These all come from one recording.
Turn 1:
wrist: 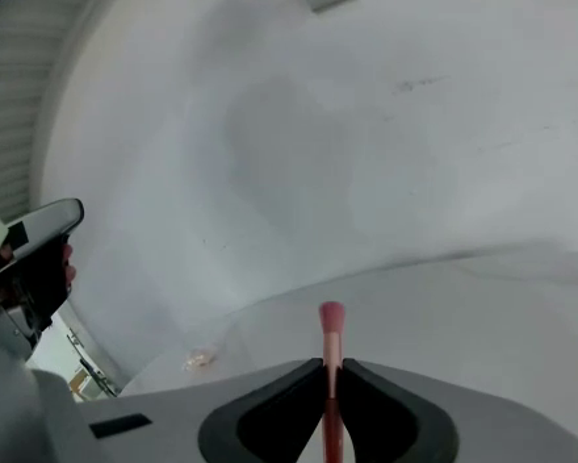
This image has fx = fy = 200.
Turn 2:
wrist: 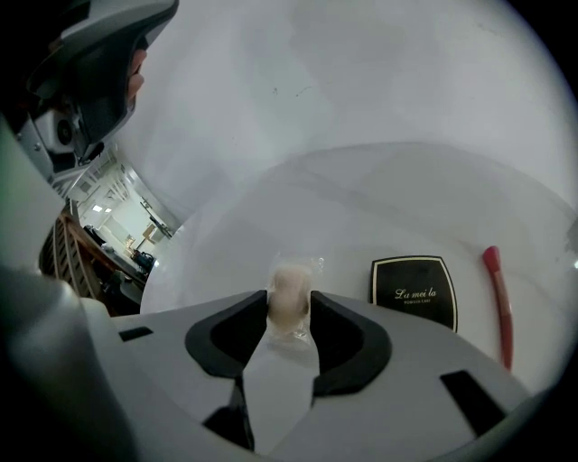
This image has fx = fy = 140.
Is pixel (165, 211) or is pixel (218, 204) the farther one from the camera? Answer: Pixel (165, 211)
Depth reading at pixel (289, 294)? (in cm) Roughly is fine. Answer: 10 centimetres
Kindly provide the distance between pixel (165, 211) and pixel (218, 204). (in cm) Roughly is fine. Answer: 251 centimetres
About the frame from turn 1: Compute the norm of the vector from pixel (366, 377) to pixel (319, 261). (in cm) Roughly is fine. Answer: 37 centimetres
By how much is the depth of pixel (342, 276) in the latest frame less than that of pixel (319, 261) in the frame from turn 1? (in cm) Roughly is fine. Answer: 30 centimetres
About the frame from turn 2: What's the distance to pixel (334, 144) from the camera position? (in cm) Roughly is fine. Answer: 35 centimetres
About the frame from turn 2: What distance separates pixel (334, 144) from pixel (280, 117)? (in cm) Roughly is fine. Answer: 18 centimetres
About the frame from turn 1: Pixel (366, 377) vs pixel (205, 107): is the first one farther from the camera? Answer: No
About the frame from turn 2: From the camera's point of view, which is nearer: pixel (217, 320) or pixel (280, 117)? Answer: Pixel (217, 320)
